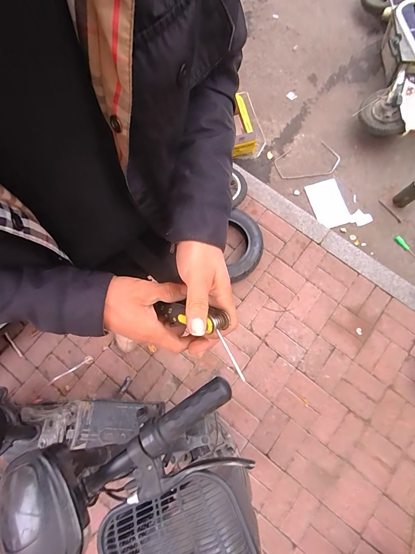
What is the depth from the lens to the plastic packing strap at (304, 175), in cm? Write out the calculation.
Edge pixels: (275, 169), (340, 155)
Actual span across the view ≈ 42.0 cm
Span in the image = √((340 - 275)² + (169 - 155)²) = 66 px
Focal length ≈ 270 px
Distance from the camera = focal length × actual span / span in the image = 270 × 42.0 / 66 = 171.8 cm
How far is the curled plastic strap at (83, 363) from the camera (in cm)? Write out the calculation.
Edge pixels: (50, 381), (93, 357)
Actual span across the view ≈ 24.0 cm
Span in the image = √((93 - 50)² + (381 - 357)²) = 49 px
Distance from the camera = focal length × actual span / span in the image = 270 × 24.0 / 49 = 132.2 cm
